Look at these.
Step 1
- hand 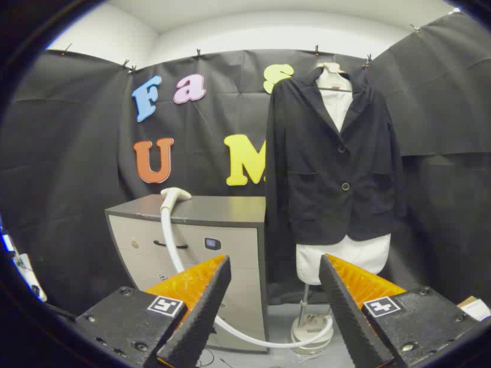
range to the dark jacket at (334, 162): 49 centimetres
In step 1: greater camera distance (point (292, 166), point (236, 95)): point (236, 95)
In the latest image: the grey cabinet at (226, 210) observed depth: 57 centimetres
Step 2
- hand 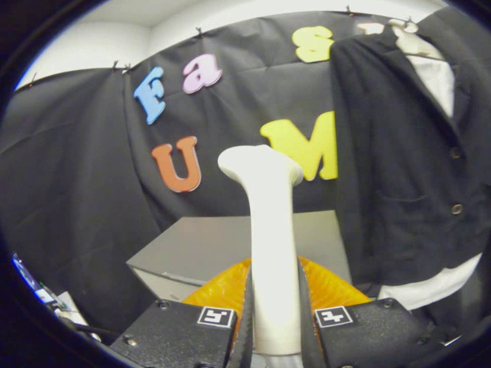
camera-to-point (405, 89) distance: 19 centimetres
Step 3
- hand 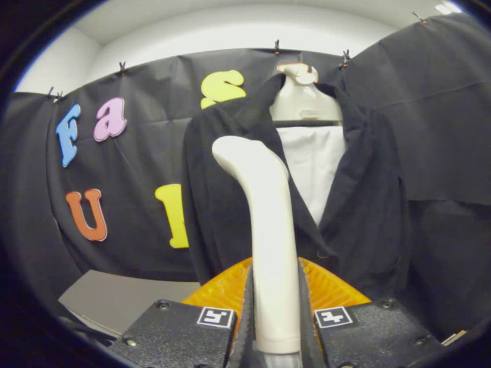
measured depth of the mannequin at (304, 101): 29 centimetres
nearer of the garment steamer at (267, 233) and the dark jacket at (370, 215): the garment steamer
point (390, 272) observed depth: 25 centimetres
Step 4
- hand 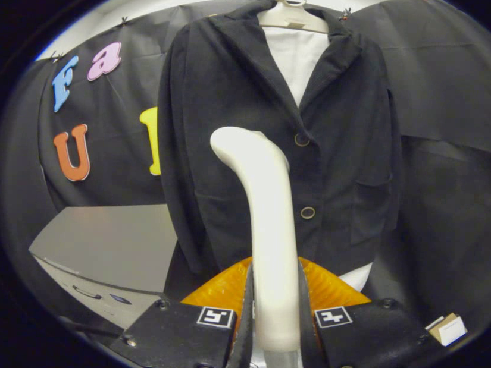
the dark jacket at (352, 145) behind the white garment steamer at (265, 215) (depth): 14 centimetres
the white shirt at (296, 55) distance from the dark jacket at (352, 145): 19 centimetres
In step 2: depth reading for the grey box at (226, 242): 46 centimetres
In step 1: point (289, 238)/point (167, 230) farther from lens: point (289, 238)
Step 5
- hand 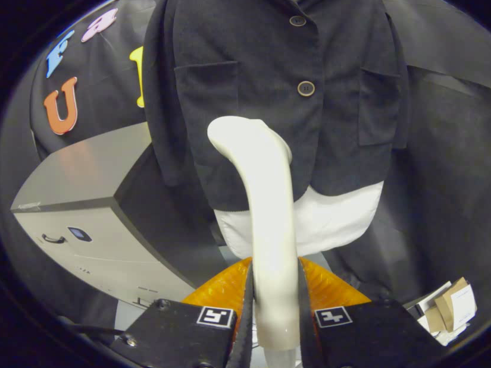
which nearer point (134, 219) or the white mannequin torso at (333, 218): point (134, 219)
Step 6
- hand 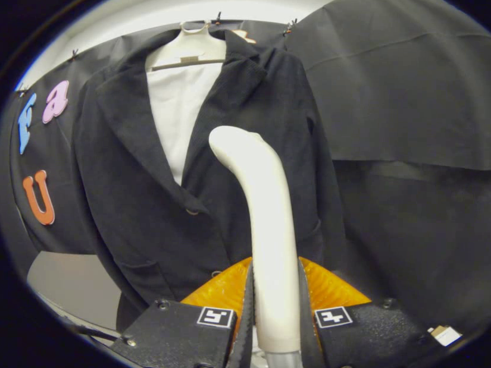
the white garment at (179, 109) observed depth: 23 centimetres
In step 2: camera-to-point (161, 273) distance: 36 centimetres
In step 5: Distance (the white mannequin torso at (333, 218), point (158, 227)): 30 centimetres
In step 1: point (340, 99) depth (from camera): 50 centimetres
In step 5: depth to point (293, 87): 20 centimetres
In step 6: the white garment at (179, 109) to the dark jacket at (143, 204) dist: 15 centimetres
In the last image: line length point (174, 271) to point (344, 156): 53 centimetres
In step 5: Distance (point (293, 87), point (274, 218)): 18 centimetres
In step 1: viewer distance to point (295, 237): 53 centimetres
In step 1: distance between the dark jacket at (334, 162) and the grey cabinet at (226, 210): 35 centimetres
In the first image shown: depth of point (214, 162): 105 centimetres
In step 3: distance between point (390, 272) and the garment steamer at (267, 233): 33 centimetres
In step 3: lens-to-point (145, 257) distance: 74 centimetres
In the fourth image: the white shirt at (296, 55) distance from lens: 22 centimetres
